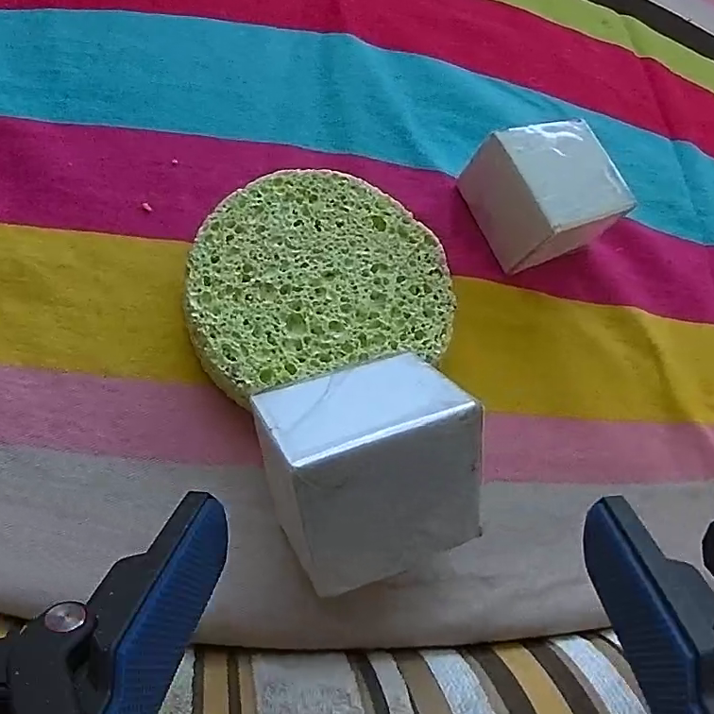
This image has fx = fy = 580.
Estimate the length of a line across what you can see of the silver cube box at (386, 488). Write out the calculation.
Real size ≈ 4.9 cm
Edges: (352, 368), (409, 567)
Size in pixels = √((409 − 352)² + (567 − 368)²) = 207 px
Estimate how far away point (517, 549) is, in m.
0.168
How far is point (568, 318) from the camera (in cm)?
20.3
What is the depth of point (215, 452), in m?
0.150
